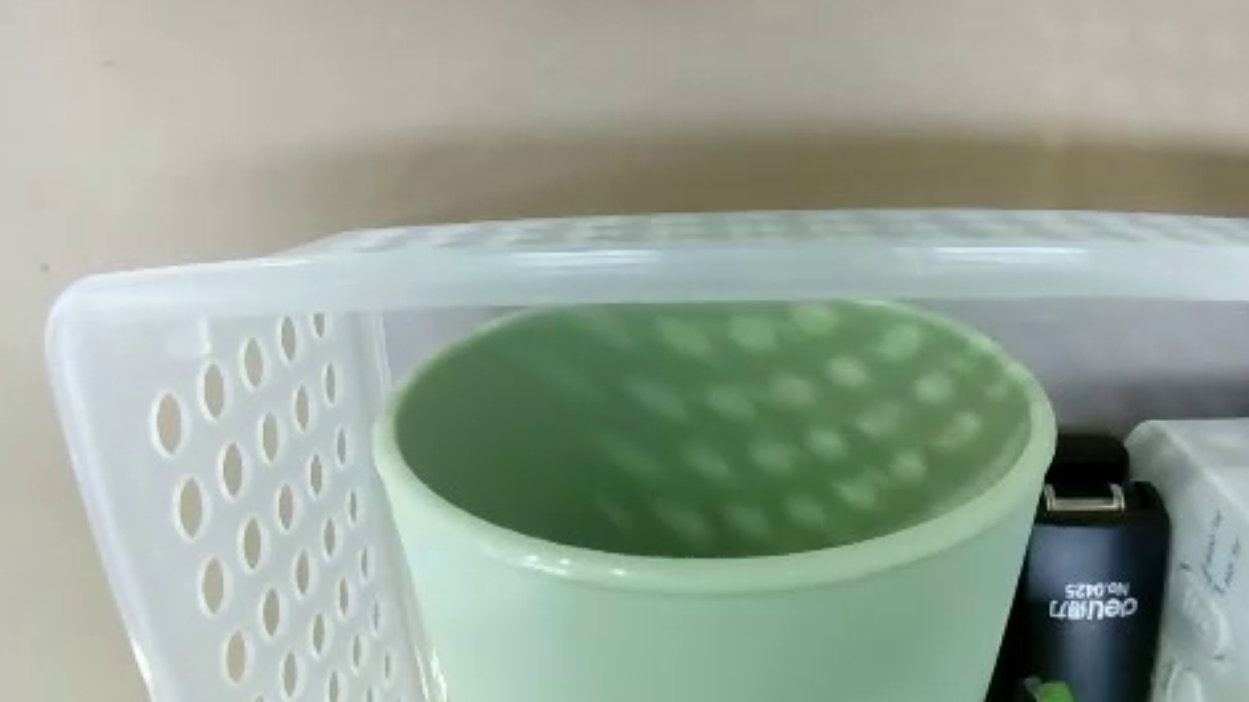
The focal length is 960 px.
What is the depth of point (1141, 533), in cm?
14.6
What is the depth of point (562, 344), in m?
0.120
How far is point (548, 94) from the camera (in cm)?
16.1
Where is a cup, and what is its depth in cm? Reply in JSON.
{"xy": [718, 583], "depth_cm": 8.4}
